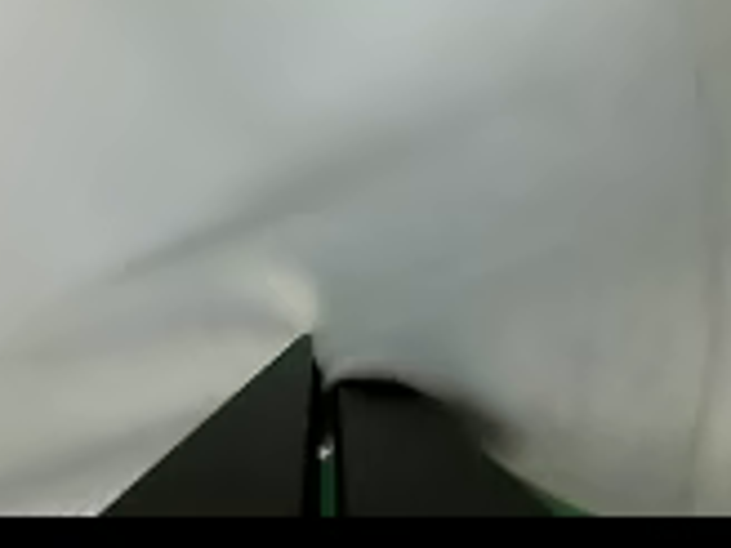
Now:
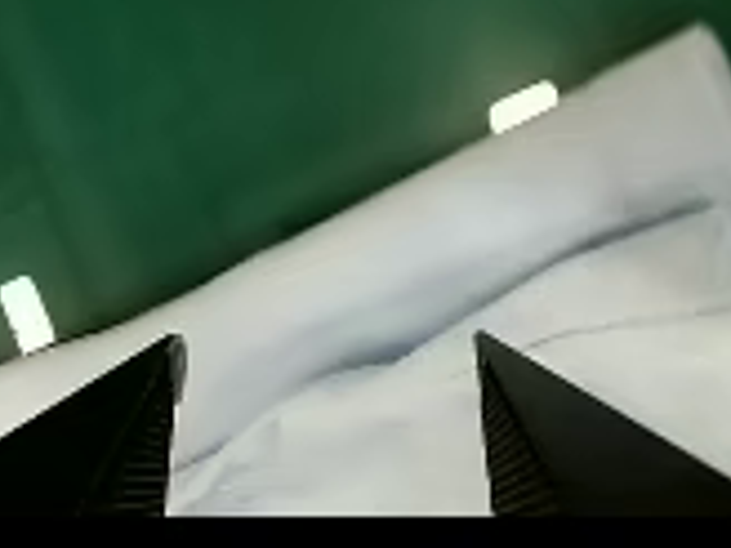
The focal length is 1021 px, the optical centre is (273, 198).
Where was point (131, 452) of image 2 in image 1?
on the gripper
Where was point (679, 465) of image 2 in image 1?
on the gripper
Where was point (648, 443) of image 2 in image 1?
on the gripper
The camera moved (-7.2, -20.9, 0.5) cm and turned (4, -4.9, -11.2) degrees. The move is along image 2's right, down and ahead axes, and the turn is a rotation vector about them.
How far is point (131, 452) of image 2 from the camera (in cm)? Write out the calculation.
Match in image 1: it moves with the camera, so can't triangulate
Depth ≈ 14.2 cm
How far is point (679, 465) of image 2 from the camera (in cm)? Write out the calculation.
Match in image 1: it moves with the camera, so can't triangulate
Depth ≈ 11.6 cm
